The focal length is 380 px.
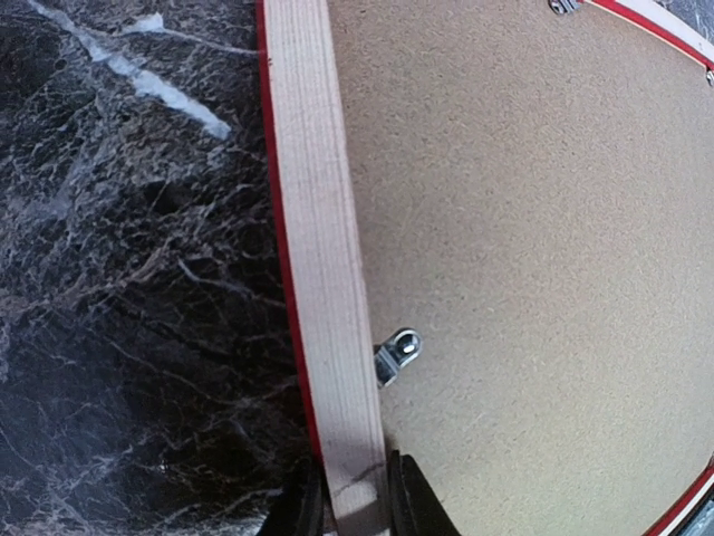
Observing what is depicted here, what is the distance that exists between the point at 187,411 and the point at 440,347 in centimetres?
7.2

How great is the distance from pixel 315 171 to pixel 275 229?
0.058ft

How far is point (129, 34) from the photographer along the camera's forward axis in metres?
0.079

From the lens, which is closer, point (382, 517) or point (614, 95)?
point (382, 517)

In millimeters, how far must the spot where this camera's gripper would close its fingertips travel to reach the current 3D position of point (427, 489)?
27

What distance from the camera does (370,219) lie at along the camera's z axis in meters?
0.101

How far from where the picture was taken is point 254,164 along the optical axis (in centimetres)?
9.2

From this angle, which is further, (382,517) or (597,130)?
(597,130)

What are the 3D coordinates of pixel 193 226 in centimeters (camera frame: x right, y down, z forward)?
(-3.8, -1.1, 8.8)

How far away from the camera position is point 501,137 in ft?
0.355

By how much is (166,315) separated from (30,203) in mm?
49

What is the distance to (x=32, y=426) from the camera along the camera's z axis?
77 mm

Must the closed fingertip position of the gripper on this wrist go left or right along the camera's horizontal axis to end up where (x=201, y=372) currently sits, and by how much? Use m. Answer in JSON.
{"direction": "left", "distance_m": 0.040}

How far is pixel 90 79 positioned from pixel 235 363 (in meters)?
0.086

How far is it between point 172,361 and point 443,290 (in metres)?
0.076

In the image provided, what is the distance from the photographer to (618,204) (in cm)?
12.0

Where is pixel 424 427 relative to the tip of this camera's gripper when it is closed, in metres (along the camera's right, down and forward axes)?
(0.021, -0.007, 0.015)

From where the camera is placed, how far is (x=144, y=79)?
0.082m

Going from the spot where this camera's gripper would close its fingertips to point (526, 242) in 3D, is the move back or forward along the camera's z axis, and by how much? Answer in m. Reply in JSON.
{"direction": "forward", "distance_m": 0.019}

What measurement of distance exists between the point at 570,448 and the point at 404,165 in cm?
12.4

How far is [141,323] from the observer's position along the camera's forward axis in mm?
86

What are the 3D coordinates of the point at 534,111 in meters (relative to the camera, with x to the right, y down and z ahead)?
(0.063, -0.053, 0.110)

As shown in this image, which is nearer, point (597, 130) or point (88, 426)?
point (88, 426)

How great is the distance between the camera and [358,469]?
0.089m

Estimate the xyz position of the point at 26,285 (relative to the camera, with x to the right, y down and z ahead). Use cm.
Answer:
(-8.4, 0.4, 7.6)
